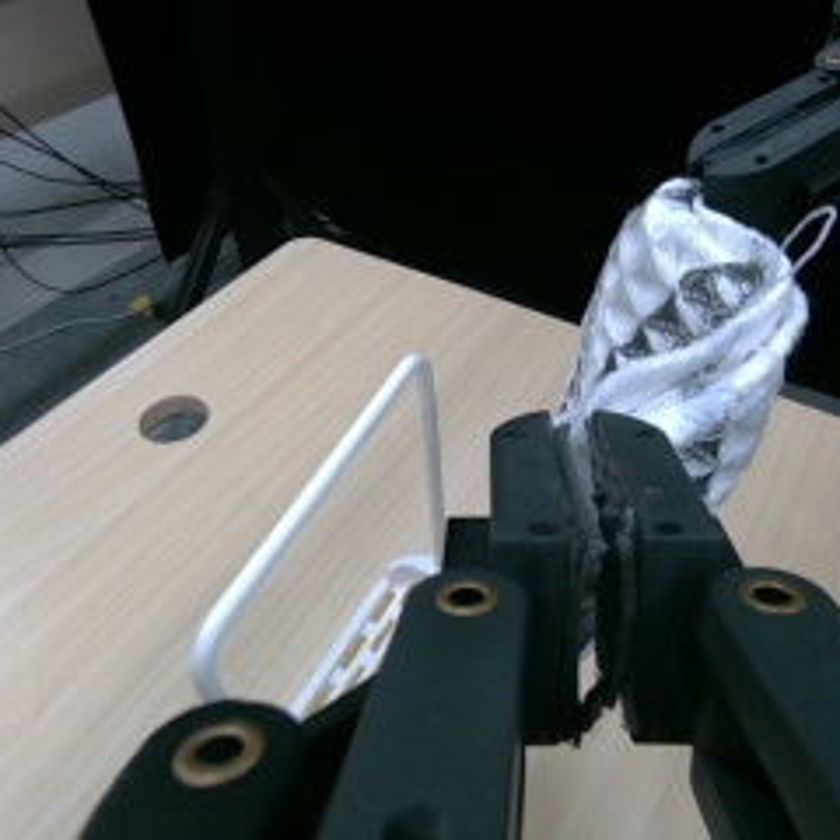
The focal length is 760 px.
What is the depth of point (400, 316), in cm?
64.6
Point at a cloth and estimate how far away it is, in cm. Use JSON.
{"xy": [698, 334], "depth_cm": 14.7}
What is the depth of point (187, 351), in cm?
60.6
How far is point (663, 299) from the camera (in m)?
0.151
